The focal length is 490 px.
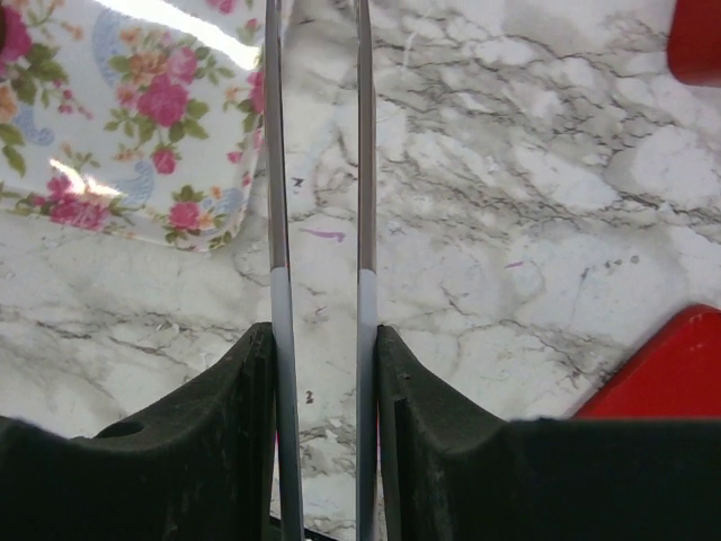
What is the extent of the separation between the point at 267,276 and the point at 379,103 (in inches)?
4.66

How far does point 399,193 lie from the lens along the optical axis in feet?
0.95

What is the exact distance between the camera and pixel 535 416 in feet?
1.15

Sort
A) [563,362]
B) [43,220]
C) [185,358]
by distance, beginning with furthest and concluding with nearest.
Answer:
[563,362] → [185,358] → [43,220]

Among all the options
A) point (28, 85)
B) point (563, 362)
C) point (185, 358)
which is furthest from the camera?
point (563, 362)

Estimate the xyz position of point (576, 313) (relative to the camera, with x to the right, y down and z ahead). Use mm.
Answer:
(144, 29, 329)

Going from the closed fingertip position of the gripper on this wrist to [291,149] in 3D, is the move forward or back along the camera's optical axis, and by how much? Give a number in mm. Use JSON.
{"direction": "forward", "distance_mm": 124}

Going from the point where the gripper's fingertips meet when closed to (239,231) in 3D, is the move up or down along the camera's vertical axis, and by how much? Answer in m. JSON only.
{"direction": "up", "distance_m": 0.042}

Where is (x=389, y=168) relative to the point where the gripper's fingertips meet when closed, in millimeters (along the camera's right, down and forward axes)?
(26, -79, 135)

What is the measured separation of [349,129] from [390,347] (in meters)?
0.18

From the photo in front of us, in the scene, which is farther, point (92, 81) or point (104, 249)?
point (104, 249)

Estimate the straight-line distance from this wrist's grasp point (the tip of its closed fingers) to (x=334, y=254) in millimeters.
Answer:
147

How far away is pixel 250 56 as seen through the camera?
0.25 m

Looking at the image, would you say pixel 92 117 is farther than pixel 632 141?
No

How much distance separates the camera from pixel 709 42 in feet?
0.85

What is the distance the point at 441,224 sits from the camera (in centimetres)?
29.8

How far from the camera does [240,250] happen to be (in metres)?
0.28

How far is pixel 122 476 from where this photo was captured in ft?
0.15

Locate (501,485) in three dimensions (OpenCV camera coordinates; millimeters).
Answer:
(12, 18, 41)

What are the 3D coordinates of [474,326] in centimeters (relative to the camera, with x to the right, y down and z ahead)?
(7.4, 3.6, 32.0)

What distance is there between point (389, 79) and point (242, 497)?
9.24 inches

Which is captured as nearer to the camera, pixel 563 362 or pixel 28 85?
pixel 28 85

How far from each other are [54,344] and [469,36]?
29.6 cm

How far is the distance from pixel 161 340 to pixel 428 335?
16.6cm

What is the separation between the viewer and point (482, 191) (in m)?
0.30

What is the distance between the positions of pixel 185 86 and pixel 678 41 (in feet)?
0.90

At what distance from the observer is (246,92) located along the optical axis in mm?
258
